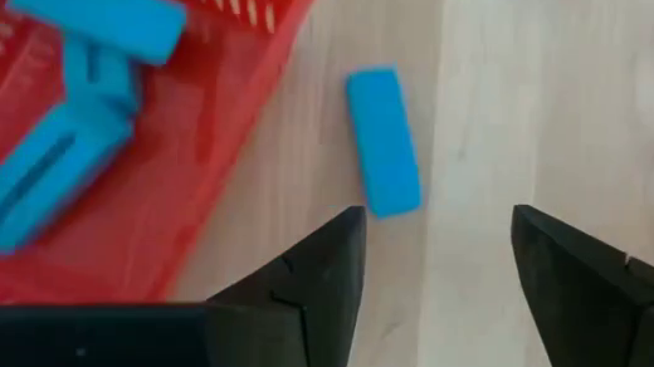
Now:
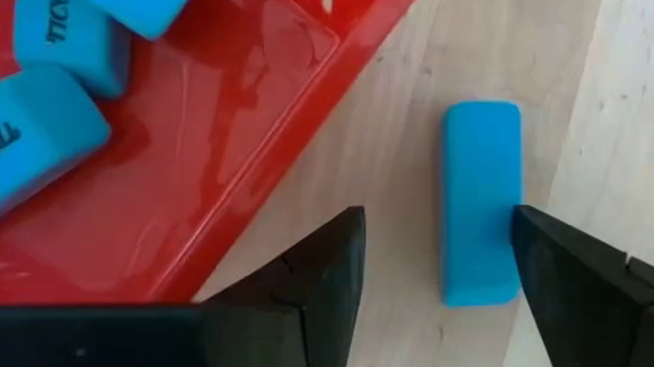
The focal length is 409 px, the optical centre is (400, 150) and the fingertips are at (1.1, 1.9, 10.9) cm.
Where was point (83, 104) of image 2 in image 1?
[116, 120]
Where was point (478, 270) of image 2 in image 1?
[388, 183]
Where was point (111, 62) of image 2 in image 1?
[132, 88]
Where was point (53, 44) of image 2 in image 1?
[93, 85]
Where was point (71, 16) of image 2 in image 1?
[102, 64]
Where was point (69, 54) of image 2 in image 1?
[104, 89]
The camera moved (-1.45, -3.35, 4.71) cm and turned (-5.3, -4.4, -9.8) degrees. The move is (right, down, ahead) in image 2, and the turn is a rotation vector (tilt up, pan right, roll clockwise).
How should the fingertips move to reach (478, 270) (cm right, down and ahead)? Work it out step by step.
Same point in image 1: (388, 183)
Lens distortion: small
Corrected for the turn = (388, 183) rotated by (5.3, 4.4, 9.8) degrees = (417, 145)
Shift in y = 145 − 270 = -125 px
Pixels from centre = 145 − 150 = -5 px
Depth = (focal length × move down − pixels from centre × move ahead) / shift = (409 × (-3.35) − (-5) × 4.71) / (-125) = (-1370.15 − (-23.55)) / (-125) = -1346.6 / (-125) = 10.8 cm
Right of the camera = (x − centre x) × depth / focal length = (478 − 400) × 10.8 / 409 = 2.1 cm
Down from the camera = (y − centre y) × depth / focal length = (270 − 150) × 10.8 / 409 = 3.2 cm
Offset = (right, down, depth) − fingertips = (2.1, 3.2, 10.8) − (1.1, 1.9, 10.9) = (1.0, 1.3, -0.1) cm
Would closing now pinch that exact spot? maybe
